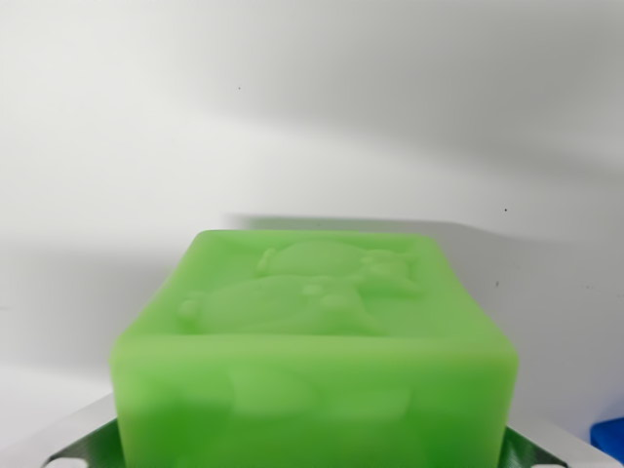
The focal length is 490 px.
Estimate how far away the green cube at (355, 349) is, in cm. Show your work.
Real size ≈ 5.6 cm
Edge pixels: (114, 349), (513, 349)
Apparent size = 513 - 114 = 399 px
Distance = focal length * real size / apparent size = 490 * 5.6 / 399 = 6.9 cm
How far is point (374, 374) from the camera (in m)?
0.069
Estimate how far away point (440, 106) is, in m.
0.116
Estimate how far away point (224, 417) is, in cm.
7.2
